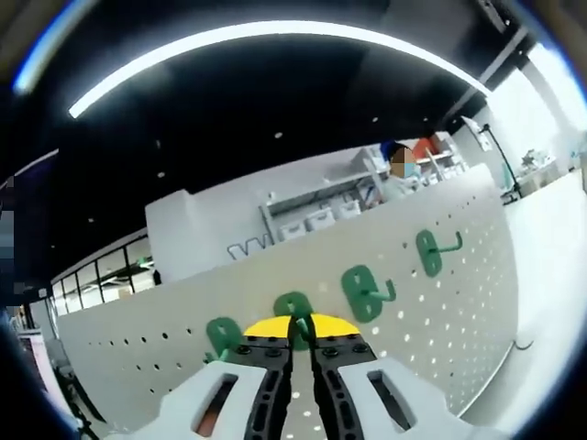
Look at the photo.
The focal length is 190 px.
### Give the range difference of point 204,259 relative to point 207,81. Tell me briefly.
by 1.05 meters

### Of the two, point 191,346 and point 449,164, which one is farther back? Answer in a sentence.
Point 449,164 is the more distant one.

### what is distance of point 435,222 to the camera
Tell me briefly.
0.15 meters from the camera.

